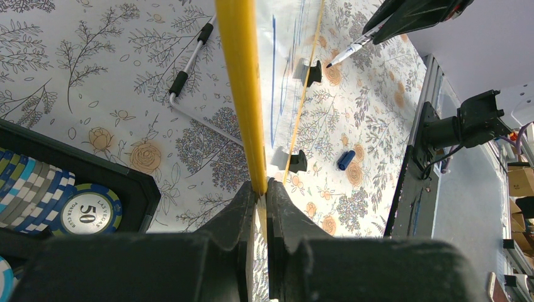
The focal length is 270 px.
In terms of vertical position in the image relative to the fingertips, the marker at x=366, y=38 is further up.
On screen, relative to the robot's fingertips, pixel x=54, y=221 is lower.
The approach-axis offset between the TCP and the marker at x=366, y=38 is 20 centimeters.
